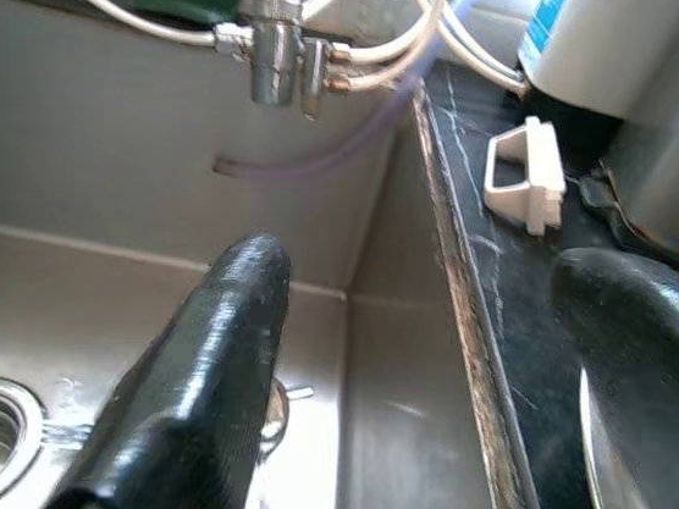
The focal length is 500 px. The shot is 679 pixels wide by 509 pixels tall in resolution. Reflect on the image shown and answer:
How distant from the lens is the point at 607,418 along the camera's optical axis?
0.270ft

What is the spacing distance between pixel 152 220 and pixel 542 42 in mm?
362

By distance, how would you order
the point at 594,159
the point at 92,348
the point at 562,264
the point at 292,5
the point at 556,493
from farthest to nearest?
the point at 92,348, the point at 594,159, the point at 292,5, the point at 556,493, the point at 562,264

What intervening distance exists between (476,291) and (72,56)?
353mm

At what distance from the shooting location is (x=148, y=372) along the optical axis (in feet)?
0.202

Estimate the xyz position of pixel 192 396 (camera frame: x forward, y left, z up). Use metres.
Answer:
(0.058, 0.017, -0.017)

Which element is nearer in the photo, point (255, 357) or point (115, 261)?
point (255, 357)

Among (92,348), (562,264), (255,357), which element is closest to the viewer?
(255,357)

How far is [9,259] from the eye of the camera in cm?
46.6

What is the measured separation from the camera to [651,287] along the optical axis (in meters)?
0.072

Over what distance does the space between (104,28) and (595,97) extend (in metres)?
0.340

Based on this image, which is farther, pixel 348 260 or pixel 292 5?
pixel 348 260

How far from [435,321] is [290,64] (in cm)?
14.7

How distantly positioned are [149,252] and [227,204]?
4.22 inches

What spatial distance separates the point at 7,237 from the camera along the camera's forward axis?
1.588 feet

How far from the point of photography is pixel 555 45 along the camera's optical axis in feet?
0.959

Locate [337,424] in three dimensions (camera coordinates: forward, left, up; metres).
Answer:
(0.395, 0.001, -0.135)

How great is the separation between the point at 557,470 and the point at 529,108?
0.854ft

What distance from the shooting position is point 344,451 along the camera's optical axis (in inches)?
13.90

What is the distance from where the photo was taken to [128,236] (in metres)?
0.483

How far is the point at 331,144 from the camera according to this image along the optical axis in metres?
0.403

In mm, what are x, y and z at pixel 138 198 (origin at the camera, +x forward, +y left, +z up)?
(452, 183, 51)

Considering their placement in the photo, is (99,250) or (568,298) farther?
(99,250)
